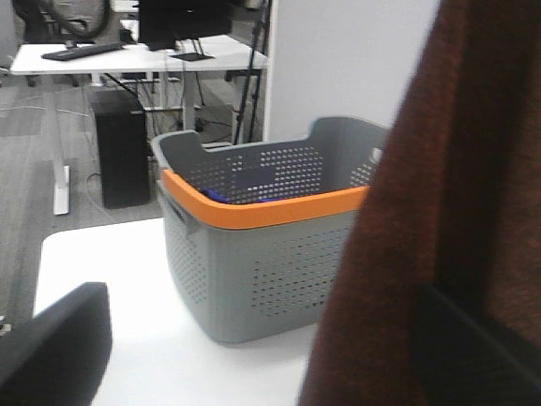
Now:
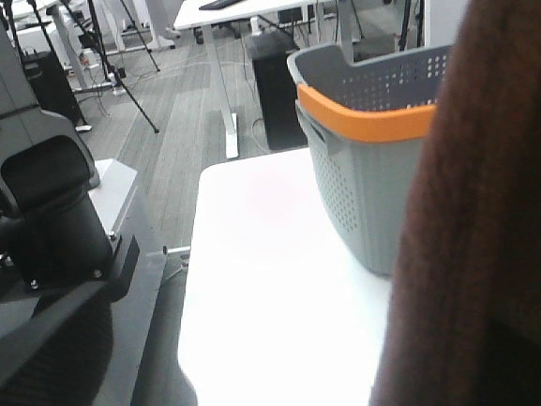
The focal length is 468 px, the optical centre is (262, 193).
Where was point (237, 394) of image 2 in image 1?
out of view
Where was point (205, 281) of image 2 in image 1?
hidden
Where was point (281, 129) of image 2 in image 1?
[120, 187]
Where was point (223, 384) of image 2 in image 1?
out of view
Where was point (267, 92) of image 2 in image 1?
[105, 147]
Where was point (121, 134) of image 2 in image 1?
out of view
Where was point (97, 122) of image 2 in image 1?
out of view
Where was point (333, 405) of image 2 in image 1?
out of view
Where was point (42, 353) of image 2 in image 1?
on the gripper
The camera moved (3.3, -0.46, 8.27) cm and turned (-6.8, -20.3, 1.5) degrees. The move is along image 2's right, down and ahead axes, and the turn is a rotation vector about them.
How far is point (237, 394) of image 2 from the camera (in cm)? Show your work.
Match in image 1: out of view, so can't triangulate
Depth ≈ 32.6 cm
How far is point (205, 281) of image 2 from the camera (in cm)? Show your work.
Match in image 1: hidden, so can't triangulate
Depth ≈ 39.4 cm
